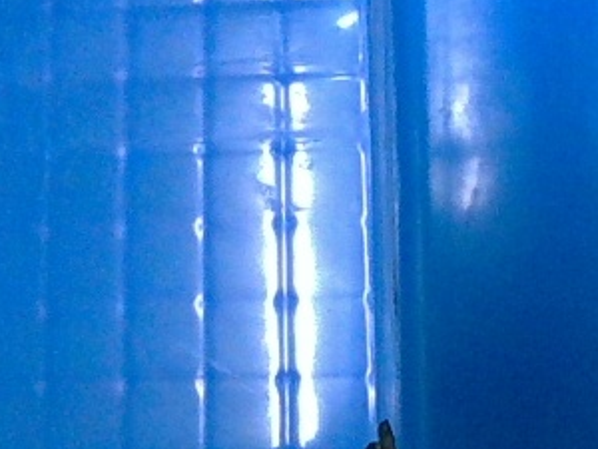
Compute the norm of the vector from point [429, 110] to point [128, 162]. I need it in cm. 17.1 centimetres
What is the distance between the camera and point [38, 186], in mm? 228 millimetres
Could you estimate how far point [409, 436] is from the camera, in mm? 63 millimetres
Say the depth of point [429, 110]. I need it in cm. 6.3 centimetres
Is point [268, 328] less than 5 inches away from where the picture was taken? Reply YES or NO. NO
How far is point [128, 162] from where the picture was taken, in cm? 22.4 centimetres
